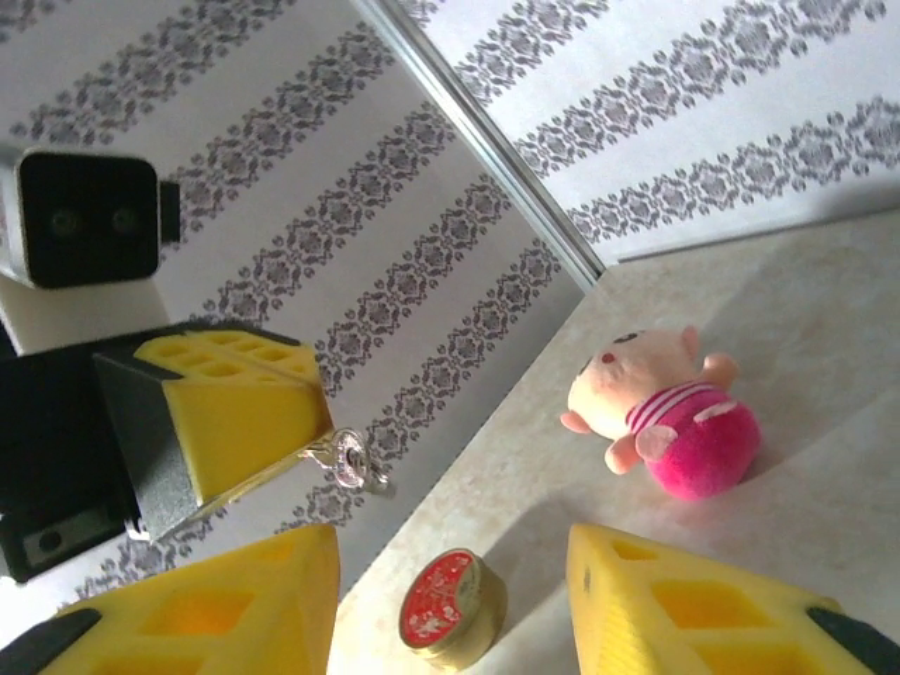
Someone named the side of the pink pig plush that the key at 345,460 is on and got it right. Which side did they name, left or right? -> left
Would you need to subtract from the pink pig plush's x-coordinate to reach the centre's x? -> yes
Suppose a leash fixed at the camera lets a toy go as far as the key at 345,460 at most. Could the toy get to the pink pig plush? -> no
